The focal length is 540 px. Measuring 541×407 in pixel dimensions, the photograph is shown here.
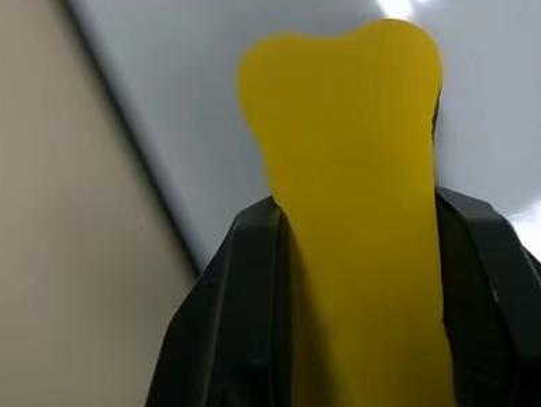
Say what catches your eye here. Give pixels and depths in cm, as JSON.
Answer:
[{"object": "yellow eraser", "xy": [345, 219], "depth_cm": 8.5}]

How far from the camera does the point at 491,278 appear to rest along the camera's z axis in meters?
0.067

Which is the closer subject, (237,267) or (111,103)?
(237,267)

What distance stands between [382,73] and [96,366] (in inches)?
2.88

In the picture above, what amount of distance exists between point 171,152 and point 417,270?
0.056 m

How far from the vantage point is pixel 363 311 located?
84 millimetres

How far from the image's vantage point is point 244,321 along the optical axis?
0.066 m

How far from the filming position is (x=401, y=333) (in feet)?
0.274

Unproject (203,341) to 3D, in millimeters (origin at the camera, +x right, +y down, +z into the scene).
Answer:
(-8, 16, 66)

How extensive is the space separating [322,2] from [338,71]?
0.094 feet

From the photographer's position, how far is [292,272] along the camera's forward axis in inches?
3.39

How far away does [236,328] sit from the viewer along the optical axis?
6.6cm

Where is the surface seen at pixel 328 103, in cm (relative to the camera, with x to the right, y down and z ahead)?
(0.9, -1.6, 8.7)

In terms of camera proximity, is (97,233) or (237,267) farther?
(97,233)

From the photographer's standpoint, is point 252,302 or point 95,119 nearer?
point 252,302

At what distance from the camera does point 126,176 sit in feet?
0.362

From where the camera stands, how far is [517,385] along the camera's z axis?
6.2 cm
